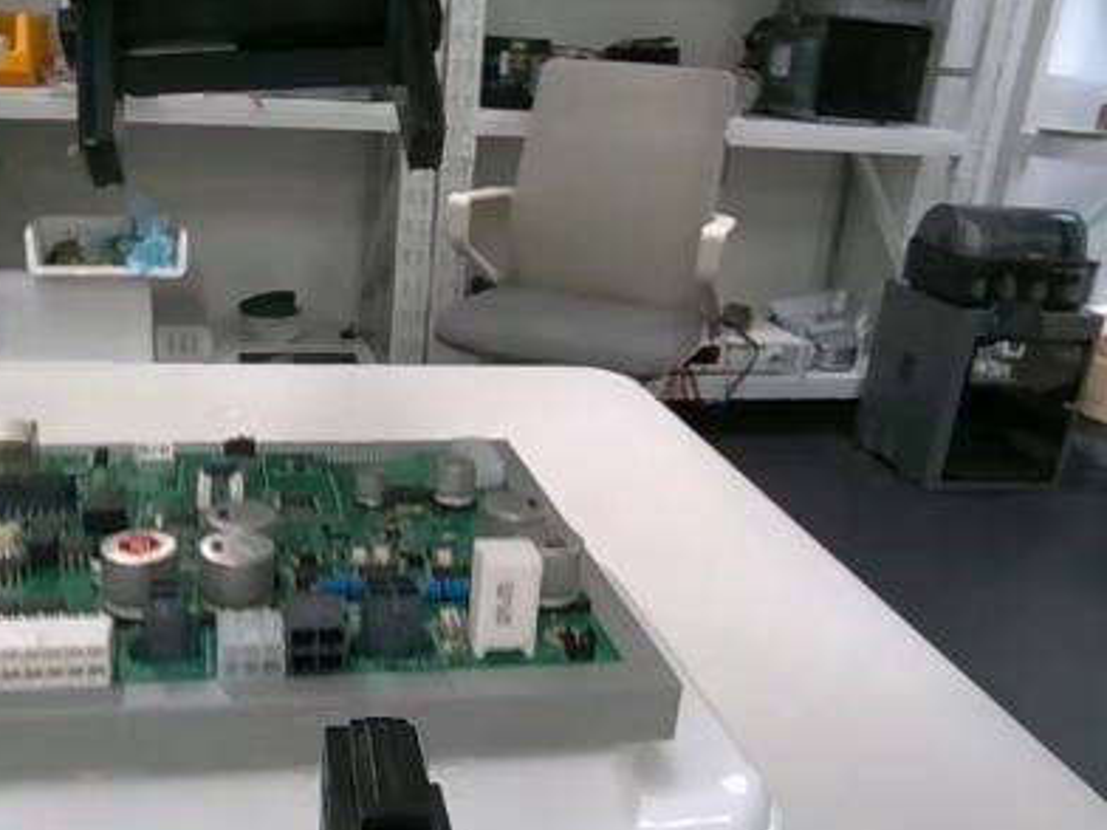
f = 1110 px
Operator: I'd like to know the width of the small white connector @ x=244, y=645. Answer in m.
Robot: Around 0.014 meters, I'd say.
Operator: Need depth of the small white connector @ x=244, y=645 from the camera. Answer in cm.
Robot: 23.9 centimeters from the camera.
